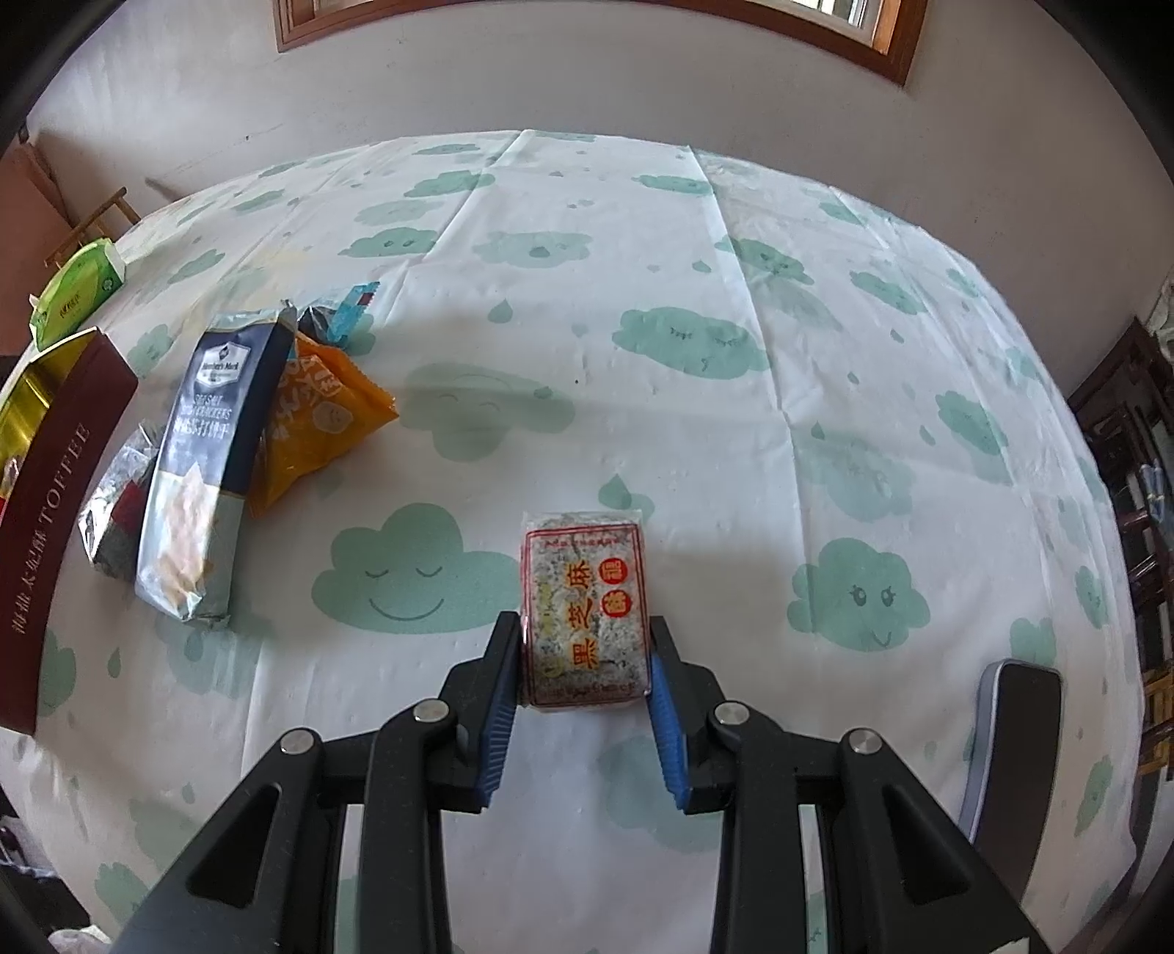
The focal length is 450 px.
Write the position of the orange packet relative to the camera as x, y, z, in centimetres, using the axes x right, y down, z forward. [-9.3, -2.6, 13.9]
